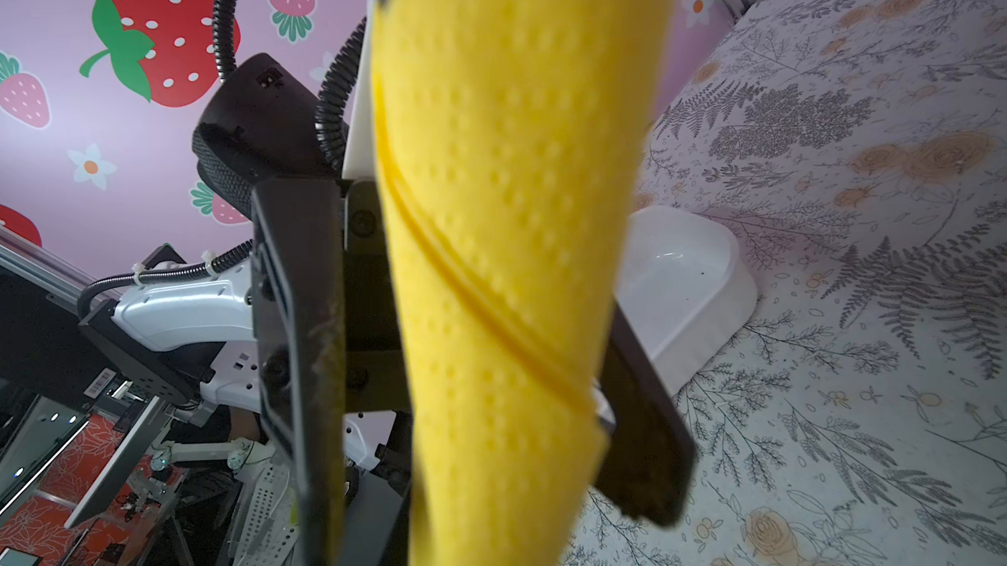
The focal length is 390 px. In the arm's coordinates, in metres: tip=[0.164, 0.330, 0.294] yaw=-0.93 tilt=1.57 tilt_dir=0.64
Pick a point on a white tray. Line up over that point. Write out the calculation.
White tray: pixel (684, 283)
Where the gripper would land: below the image
Gap right in the image ≈ 0.087 m
Gap up in the image ≈ 0.302 m
Image right, in the arm's axes = (cos(yaw), sin(yaw)) = (cos(-0.93), sin(-0.93)) = (0.598, -0.802)
Image up, in the arm's axes = (-sin(yaw), cos(yaw)) = (0.802, 0.598)
Move = gap right × image right + gap up × image up = 0.087 × (0.598, -0.802) + 0.302 × (0.802, 0.598) = (0.294, 0.111) m
New position = tip + move = (0.164, 0.330) + (0.294, 0.111) = (0.458, 0.441) m
Length of the move = √(0.294² + 0.111²) = 0.314 m
Already lined up (within 0.02 m)? 0.314 ≥ 0.02, so no
